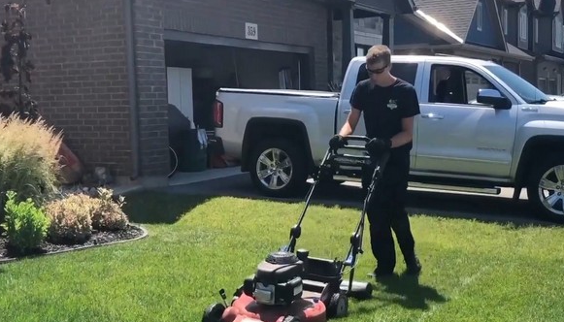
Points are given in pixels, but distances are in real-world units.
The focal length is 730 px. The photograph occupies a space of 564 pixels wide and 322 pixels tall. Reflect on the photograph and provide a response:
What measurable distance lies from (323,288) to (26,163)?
12.8ft

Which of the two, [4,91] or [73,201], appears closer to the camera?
[73,201]

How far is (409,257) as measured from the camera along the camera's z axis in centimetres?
648

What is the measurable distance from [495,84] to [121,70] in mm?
5692

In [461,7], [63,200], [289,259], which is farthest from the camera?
[461,7]

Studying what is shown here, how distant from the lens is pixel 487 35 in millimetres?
31093

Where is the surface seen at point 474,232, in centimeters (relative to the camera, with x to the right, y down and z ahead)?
(220, 82, 844)

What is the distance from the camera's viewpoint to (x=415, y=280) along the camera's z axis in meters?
6.30

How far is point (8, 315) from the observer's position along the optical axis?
5.16 metres

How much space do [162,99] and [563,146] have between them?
6207 millimetres

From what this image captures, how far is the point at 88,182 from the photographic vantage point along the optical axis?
1180cm

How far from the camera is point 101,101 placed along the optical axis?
1185cm

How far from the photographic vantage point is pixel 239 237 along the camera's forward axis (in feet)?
26.2

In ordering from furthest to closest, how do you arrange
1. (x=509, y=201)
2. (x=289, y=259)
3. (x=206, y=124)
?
(x=206, y=124), (x=509, y=201), (x=289, y=259)

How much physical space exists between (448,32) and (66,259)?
73.8 ft

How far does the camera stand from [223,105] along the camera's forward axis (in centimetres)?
1112

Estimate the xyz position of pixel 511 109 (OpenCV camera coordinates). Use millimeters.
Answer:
(2893, -656, 9307)

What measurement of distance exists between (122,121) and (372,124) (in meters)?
6.35

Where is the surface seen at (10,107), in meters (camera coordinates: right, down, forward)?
(-4.29, -0.85, 11.50)

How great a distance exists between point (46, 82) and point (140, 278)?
7184mm

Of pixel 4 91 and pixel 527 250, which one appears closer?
pixel 527 250

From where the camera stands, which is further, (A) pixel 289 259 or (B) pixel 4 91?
(B) pixel 4 91

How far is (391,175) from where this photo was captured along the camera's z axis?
20.5ft
